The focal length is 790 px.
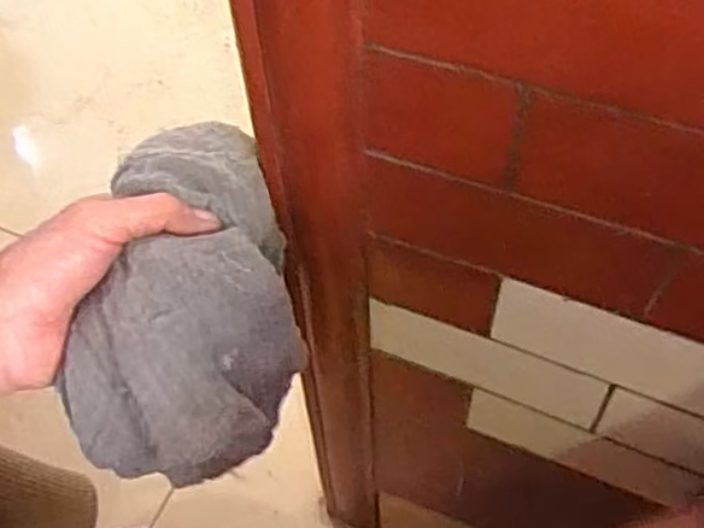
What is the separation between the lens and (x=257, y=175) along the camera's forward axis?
0.395 meters

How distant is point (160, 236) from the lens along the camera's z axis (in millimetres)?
360

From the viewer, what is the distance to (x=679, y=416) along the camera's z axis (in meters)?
0.410

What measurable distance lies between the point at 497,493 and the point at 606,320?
0.838 ft

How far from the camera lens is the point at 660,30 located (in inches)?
10.16

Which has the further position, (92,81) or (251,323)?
(92,81)

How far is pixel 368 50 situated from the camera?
0.316 m

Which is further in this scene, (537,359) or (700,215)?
(537,359)

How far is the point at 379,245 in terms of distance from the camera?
414 mm

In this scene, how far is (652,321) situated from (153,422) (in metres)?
0.229

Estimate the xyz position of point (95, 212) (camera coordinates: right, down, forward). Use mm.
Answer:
(-114, -23, 349)

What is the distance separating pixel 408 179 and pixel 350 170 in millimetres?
32

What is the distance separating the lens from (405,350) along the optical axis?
48.6 cm

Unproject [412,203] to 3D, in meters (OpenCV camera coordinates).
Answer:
(0.029, -0.029, 0.376)

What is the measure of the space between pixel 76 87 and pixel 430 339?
89.7 centimetres

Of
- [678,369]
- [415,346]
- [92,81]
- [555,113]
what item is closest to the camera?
[555,113]

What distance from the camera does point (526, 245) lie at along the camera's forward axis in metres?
0.364

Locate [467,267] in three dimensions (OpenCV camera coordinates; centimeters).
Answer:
(5.8, 0.2, 39.7)

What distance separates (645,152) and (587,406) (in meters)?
0.192

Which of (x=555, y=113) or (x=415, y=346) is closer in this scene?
(x=555, y=113)

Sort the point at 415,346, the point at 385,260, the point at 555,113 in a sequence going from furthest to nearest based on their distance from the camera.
the point at 415,346
the point at 385,260
the point at 555,113

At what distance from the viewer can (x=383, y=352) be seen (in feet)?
1.650

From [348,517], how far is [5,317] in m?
0.512
